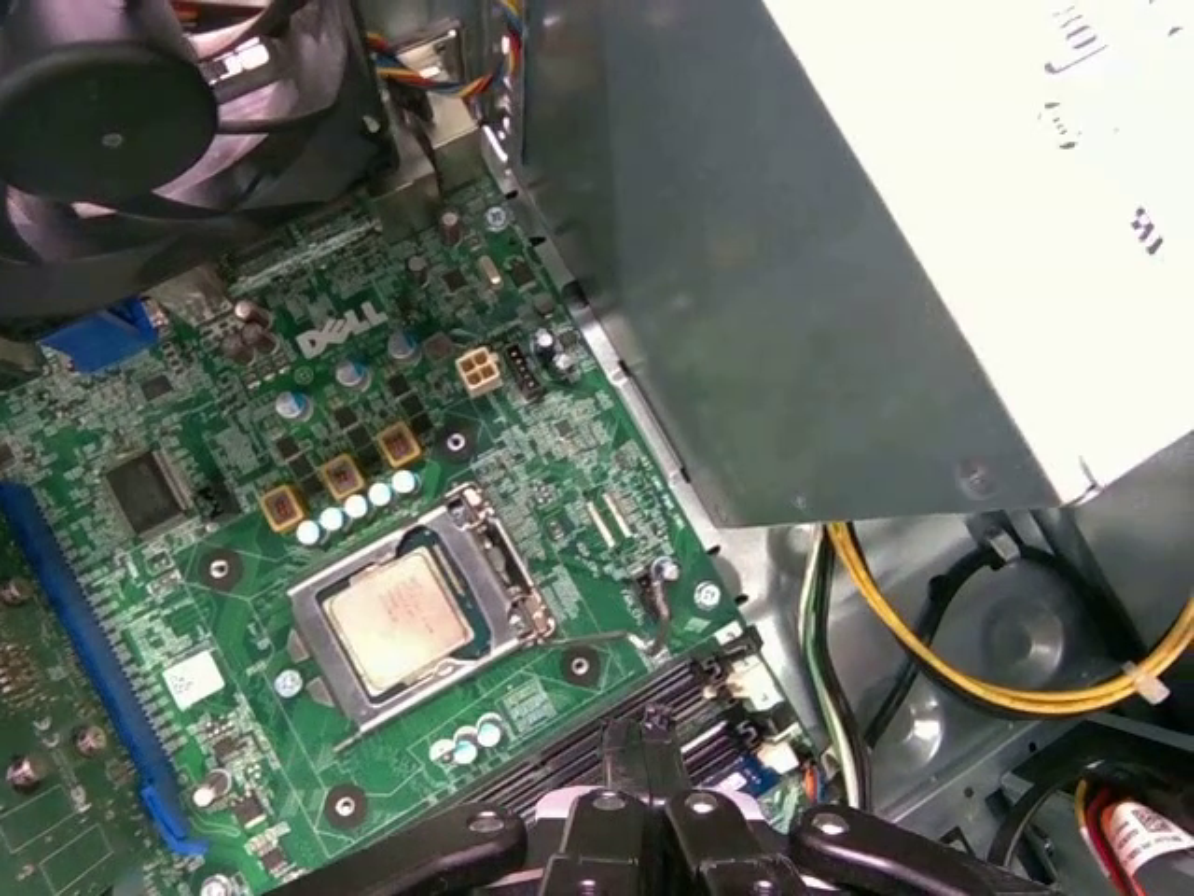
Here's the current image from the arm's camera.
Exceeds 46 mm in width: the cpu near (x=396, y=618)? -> no
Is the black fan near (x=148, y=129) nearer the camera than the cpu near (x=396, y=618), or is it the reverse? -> the black fan
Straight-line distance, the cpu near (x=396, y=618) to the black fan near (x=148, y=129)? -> 132 mm
